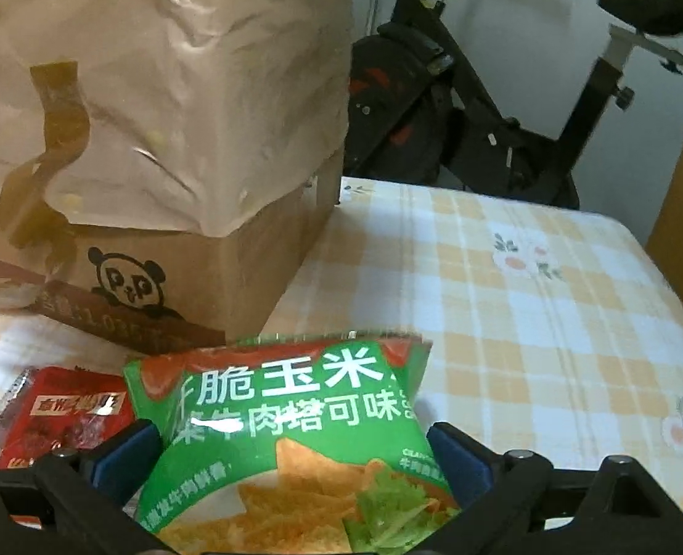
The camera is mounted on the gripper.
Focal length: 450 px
Compute the depth of pixel (x=344, y=435) in camera coordinates. [inches] A rough figure will do. Reply in plain English.
Answer:
Depth: 4 inches.
Compute the depth of pixel (x=433, y=164) in camera coordinates. [inches] A rough figure will do. Reply in plain English.
Answer:
Depth: 50 inches.
Compute the depth of pixel (x=492, y=42) in camera coordinates. [inches] A rough figure will do. Reply in plain English.
Answer:
Depth: 48 inches.
